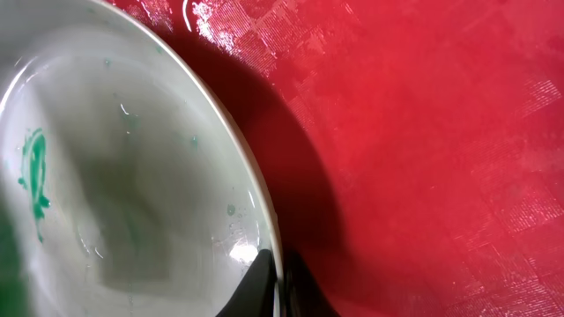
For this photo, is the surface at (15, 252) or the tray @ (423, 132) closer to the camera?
tray @ (423, 132)
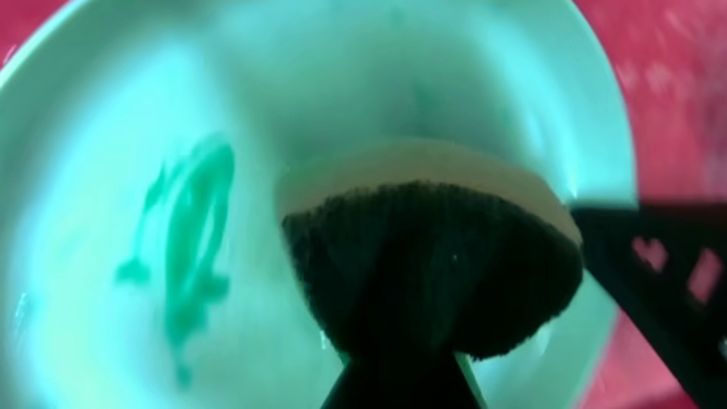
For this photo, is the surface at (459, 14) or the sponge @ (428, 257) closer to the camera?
sponge @ (428, 257)
